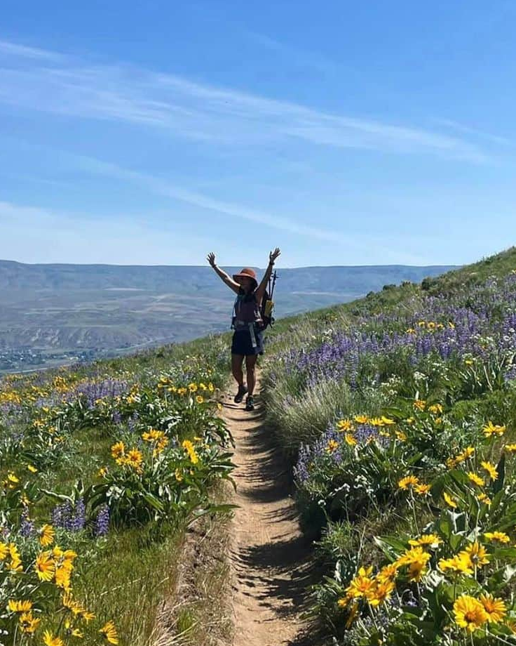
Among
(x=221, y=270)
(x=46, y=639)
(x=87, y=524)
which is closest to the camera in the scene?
(x=46, y=639)

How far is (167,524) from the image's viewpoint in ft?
18.2

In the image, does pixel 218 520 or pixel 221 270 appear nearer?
pixel 218 520

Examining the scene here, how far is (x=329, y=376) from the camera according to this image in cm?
999

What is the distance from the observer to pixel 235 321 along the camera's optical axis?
1217 cm

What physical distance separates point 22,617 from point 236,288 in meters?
9.44

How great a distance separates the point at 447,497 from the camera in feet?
13.1

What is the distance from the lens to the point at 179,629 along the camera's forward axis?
4.20m

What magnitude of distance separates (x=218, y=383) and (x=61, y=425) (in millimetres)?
4692

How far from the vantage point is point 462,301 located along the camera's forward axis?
14.6 metres

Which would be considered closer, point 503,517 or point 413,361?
point 503,517

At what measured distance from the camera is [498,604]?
2.63 m

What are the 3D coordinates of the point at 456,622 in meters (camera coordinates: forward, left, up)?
(2.80, -0.89, -1.33)

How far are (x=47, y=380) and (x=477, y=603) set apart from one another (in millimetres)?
21436

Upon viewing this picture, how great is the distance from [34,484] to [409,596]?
4.02m

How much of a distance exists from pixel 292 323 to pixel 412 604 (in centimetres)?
2505

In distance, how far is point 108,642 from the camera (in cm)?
359

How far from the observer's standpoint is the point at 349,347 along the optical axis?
11.4 meters

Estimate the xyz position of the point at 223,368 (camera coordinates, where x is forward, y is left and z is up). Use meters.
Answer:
(16.65, 0.88, -1.19)

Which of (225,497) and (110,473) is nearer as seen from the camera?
(110,473)

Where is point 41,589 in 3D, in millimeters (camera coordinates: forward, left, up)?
(3879, 1283, -1582)

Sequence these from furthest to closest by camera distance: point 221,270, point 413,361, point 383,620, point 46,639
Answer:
point 221,270, point 413,361, point 383,620, point 46,639

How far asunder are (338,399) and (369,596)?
5.23 meters
